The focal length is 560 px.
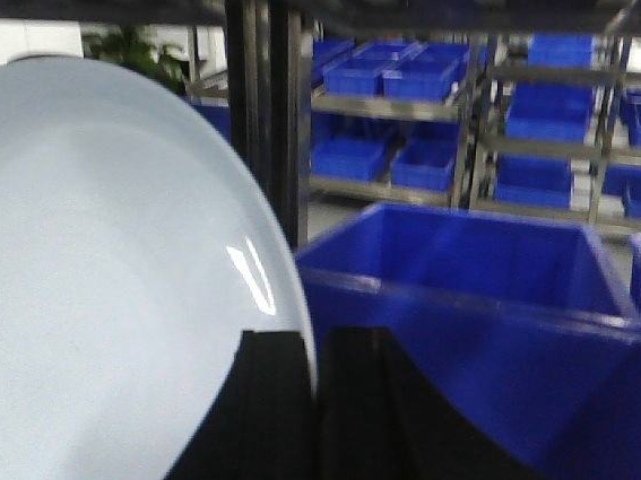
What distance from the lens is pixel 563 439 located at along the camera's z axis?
1.655 feet

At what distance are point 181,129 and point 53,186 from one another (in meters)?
0.038

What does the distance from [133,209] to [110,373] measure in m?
0.047

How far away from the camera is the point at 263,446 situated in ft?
0.265

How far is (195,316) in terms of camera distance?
15.2 centimetres

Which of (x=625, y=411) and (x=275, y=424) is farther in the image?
(x=625, y=411)

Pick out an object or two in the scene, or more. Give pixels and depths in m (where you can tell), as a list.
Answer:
- dark uprights [267, 98]
- blue bin [458, 269]: 0.943 m
- plate [97, 303]: 0.157 m

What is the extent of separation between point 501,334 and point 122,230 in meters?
0.410

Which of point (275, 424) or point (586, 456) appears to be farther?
point (586, 456)

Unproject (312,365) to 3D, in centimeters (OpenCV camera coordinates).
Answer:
(-0.1, 2.3, 10.5)

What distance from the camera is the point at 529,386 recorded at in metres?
0.494

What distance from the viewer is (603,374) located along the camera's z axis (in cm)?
46.6

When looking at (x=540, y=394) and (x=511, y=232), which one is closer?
(x=540, y=394)

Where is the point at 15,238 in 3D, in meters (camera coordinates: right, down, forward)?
(-0.085, 0.000, 0.157)

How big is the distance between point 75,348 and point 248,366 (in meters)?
0.084

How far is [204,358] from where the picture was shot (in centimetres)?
15.5

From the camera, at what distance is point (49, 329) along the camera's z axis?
0.159 meters

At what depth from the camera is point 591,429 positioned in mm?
488
